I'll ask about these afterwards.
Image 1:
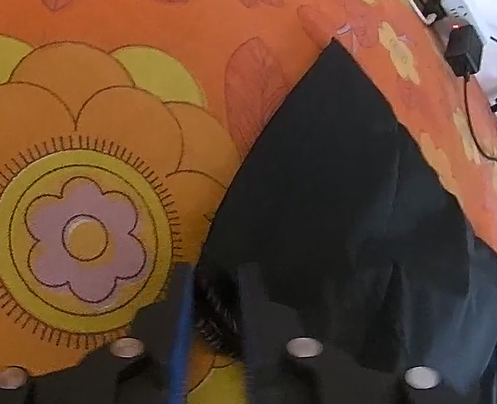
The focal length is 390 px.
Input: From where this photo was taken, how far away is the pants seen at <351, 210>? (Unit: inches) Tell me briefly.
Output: Around 7.6 inches.
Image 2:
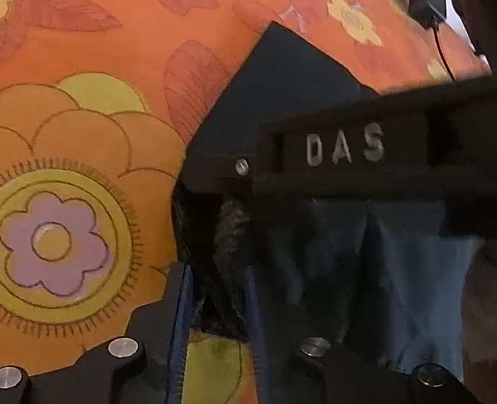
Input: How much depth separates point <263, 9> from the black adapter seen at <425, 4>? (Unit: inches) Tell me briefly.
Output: 5.4 inches farther.
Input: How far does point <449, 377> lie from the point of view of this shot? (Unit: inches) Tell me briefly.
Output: Around 2.7 inches.
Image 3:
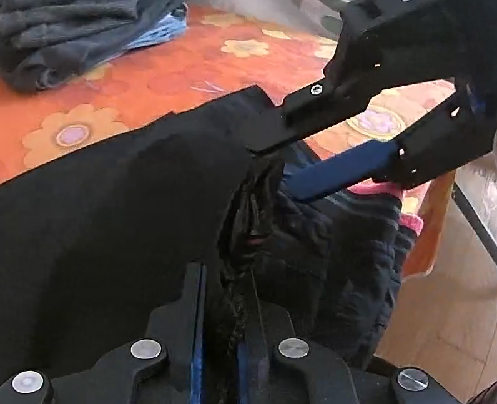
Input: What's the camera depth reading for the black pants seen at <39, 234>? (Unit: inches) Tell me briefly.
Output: I'd estimate 8.1 inches.
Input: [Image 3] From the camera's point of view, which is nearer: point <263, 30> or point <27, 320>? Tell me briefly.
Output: It's point <27, 320>.
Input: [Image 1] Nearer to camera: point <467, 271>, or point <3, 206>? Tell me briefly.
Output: Looks like point <3, 206>.
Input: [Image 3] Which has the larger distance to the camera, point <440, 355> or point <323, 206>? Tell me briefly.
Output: Point <440, 355> is the farther one.
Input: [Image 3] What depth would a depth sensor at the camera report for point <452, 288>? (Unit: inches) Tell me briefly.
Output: It's roughly 24.4 inches from the lens.
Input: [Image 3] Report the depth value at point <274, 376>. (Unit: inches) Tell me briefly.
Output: 3.2 inches or so.
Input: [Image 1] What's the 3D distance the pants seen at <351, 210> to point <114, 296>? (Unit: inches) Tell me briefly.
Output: About 4.9 inches, straight-line.
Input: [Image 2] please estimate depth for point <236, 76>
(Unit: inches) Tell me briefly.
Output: Depth: 8.1 inches.
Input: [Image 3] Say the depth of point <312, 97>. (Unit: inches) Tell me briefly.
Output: Maybe 5.7 inches.
